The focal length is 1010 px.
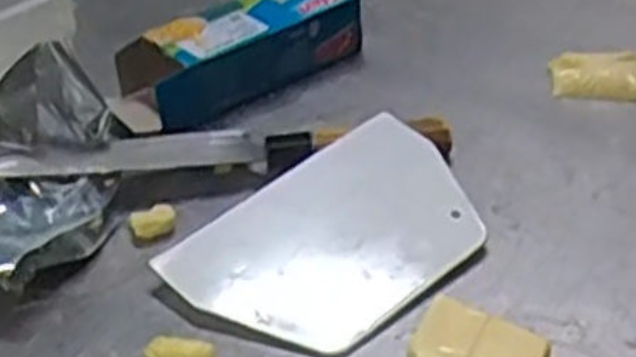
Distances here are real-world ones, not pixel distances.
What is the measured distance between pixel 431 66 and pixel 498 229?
7.61 inches

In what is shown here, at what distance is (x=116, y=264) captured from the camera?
0.62 metres

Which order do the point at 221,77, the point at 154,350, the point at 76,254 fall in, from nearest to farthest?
the point at 154,350
the point at 76,254
the point at 221,77

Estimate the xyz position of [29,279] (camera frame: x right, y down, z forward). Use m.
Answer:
(-0.169, 0.059, 0.609)

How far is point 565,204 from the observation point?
64.1 cm

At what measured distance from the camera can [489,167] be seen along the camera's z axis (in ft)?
2.22

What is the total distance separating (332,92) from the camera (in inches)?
29.96

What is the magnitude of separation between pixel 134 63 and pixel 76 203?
133mm

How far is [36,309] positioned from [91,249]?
0.05 metres

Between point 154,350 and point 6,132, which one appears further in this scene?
point 6,132

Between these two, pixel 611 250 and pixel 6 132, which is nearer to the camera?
pixel 611 250

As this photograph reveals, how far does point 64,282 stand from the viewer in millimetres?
610

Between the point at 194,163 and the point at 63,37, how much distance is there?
0.14 m

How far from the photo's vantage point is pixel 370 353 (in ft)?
1.81

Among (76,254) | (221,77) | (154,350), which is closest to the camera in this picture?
(154,350)

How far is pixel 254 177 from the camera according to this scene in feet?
2.22

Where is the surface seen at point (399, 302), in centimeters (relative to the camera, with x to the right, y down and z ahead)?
(4.8, 7.2, 59.3)

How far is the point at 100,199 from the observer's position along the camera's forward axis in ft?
2.15

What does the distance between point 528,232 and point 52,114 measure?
0.32m

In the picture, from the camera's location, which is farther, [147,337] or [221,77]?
[221,77]

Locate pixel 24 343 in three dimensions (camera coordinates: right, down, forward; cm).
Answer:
(-16.2, 9.1, 57.4)

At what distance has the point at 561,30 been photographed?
812 mm

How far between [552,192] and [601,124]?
8.5 cm
